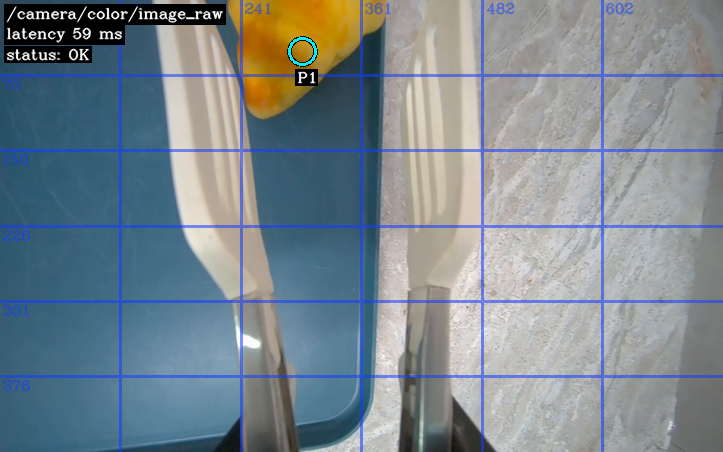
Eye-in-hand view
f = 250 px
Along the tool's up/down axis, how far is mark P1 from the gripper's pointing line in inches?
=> Up 4.3 inches
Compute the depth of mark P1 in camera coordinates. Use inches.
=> 4.7 inches
